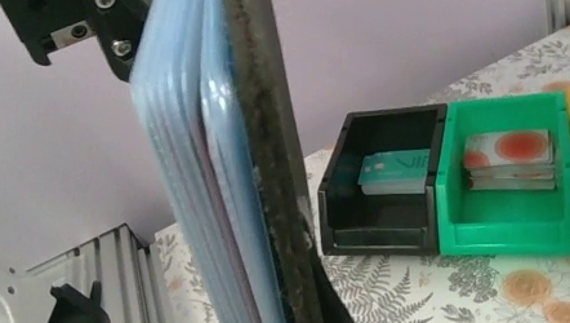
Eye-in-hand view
Q: If I'm looking through this camera, how far away is the spot at pixel (442, 146)?
A: roughly 22.2 inches
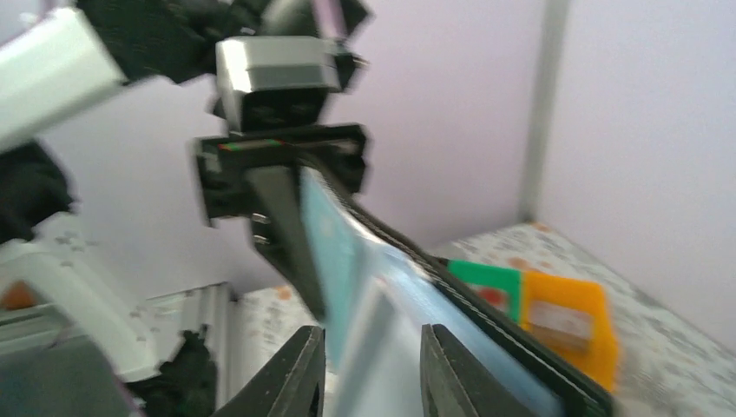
Q: If I'm looking through this camera, how far away is the spot at pixel (346, 56)?
A: roughly 6.5 inches
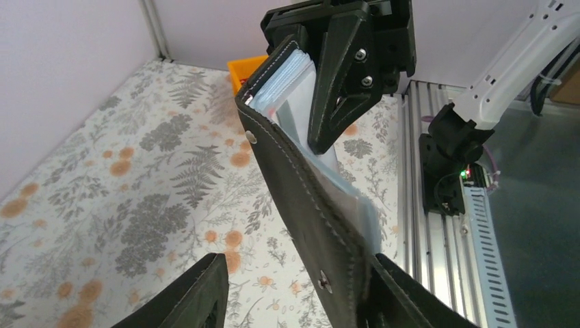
Q: If I'm looking through this camera, how far away is the spot at pixel (18, 39)?
A: roughly 20.1 inches
